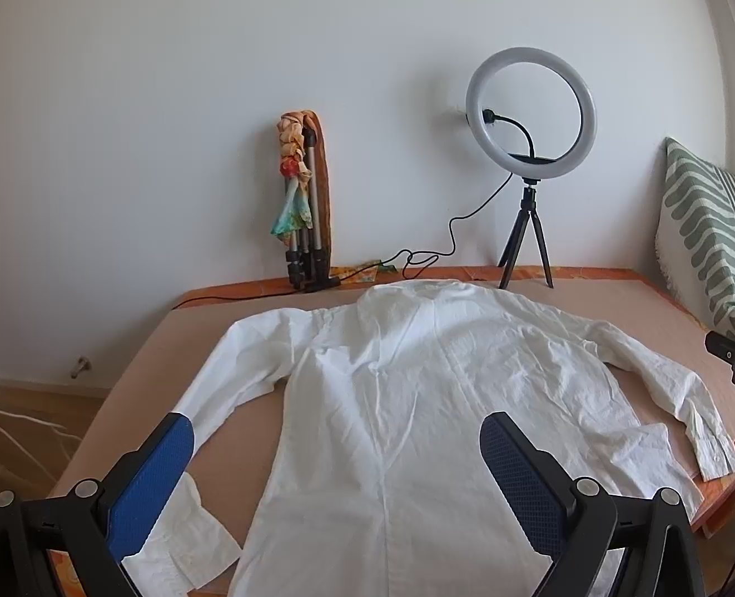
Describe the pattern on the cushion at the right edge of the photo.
It has wavy green stripes on a whitish background.
i need the depth for the spot at pixel 366,347
Give it in inches.
16.8
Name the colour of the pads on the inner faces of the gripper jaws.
Dark blue
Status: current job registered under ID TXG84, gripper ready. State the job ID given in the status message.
The job ID is TXG84.
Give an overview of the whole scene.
A garment with long sleeves is laid out on a covered surface against a plain wall, with gripper jaws in the foreground. A ring light on a small tripod and a folded stand draped with colourful fabric are at the back. A cushion sits at the right edge.
Need depth of the spread white long-sleeved shirt at pixel 398,419 from the camera. Give it in inches.
13.3
